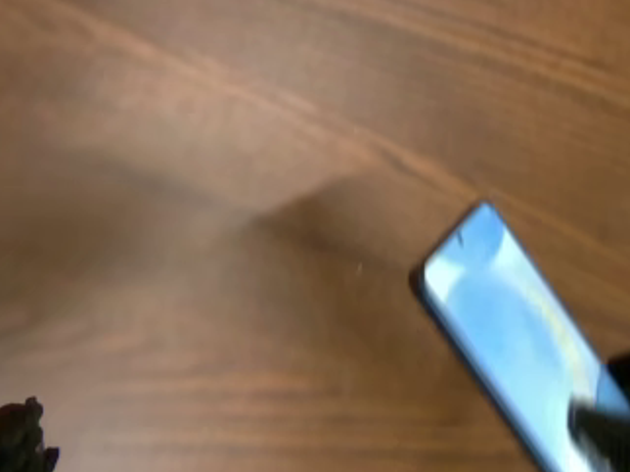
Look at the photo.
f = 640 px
[request] The distance from the gripper fingertips to the phone located at (482, 290) is what?
[reply] 177 mm
